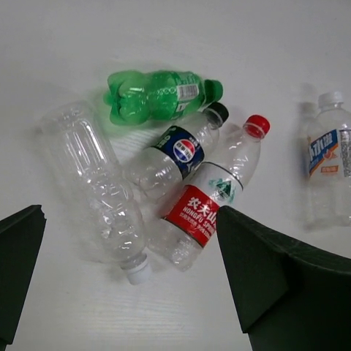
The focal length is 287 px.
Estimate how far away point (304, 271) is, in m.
0.069
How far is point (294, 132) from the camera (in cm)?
44.5
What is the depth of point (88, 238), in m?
0.345
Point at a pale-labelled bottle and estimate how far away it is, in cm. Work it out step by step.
Pixel: (336, 165)
Edge pixels: (335, 92), (337, 225)
Span in pixels = √((337 - 335)² + (225 - 92)²) = 133 px
Physical span ≈ 19.5 cm
Distance = focal length · physical span / span in pixels = 287 · 19.5 / 133 = 42.1 cm
